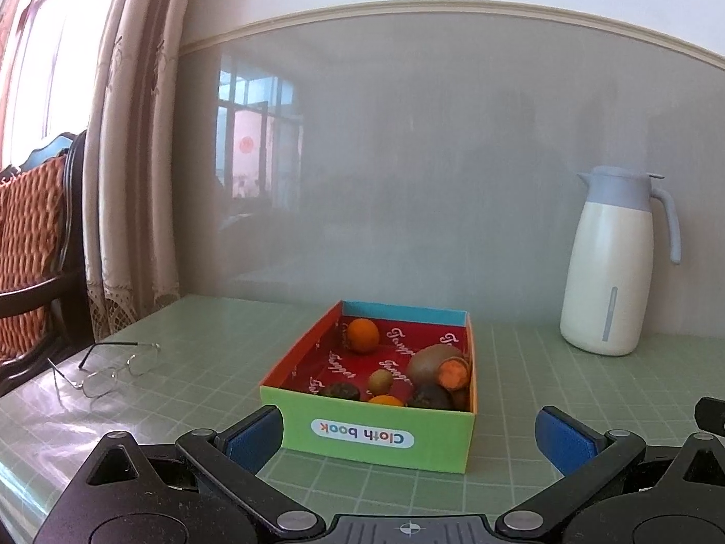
1. How wide do my fingers need to spread to hold the orange near (363, 335) (cm)? Answer in JSON.
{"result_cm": 4.0}
2. What distance separates the orange near (363, 335) from the camera (cm)? Answer in JSON.
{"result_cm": 45.8}
3. closest to cam between the box and the white thermos jug? Answer in JSON.
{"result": "box"}
